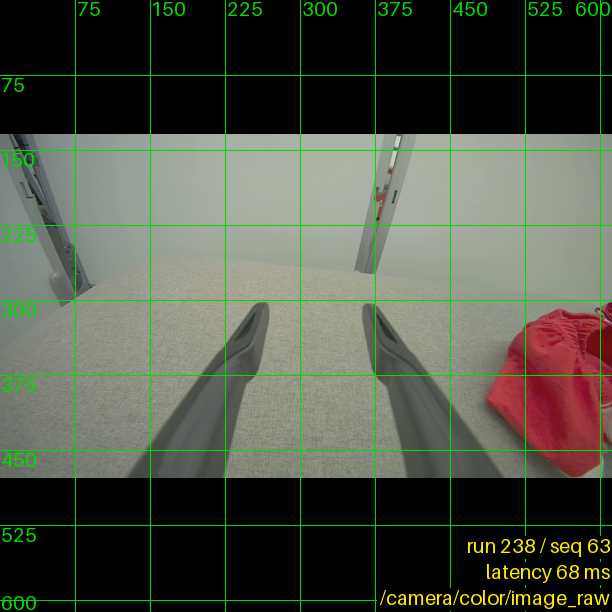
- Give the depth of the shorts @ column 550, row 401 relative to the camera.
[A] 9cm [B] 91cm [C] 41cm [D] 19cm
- [D] 19cm
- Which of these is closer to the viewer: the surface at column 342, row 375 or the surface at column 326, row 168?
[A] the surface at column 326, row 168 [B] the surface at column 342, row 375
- [B] the surface at column 342, row 375
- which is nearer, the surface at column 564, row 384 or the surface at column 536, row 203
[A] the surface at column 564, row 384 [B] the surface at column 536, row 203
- [A] the surface at column 564, row 384
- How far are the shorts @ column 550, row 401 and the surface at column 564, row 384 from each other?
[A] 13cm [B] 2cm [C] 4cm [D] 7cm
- [B] 2cm
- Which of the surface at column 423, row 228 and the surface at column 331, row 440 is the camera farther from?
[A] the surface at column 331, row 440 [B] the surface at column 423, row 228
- [B] the surface at column 423, row 228
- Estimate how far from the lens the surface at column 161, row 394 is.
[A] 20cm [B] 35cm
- [A] 20cm
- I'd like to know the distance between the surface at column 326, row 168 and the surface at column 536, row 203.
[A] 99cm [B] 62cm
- [B] 62cm
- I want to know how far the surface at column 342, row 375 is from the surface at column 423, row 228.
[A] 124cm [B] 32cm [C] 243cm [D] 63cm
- [D] 63cm
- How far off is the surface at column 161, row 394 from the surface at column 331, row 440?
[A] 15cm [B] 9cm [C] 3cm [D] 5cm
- [A] 15cm
